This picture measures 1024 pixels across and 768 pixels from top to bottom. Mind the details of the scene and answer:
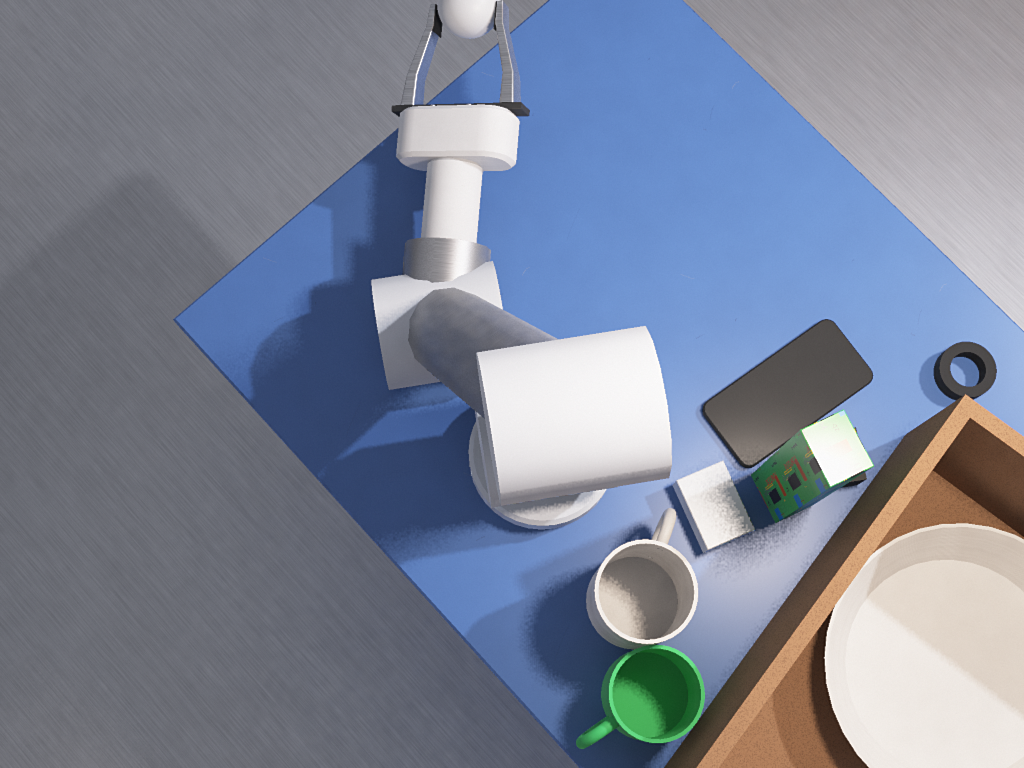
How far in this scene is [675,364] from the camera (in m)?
1.323

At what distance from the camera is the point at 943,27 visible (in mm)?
2190

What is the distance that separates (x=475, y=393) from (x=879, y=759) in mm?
504

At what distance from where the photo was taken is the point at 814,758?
4.087 ft

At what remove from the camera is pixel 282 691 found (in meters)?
1.965

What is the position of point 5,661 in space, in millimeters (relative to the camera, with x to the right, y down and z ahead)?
(-683, 374, 1969)

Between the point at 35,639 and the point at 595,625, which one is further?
the point at 35,639

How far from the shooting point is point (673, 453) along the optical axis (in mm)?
1305

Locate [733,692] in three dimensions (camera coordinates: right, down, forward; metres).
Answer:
(0.179, 0.249, 1.176)

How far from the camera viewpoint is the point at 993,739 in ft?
4.092

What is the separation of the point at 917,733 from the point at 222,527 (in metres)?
1.073

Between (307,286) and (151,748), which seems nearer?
(307,286)

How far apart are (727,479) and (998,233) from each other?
1040 millimetres

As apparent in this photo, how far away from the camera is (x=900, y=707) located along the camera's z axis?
1.252 m

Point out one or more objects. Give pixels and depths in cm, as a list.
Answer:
- box (811,466): 110.6 cm

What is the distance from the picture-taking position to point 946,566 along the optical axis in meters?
1.279

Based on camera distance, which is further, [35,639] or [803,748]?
[35,639]

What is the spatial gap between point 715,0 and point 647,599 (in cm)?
121.3
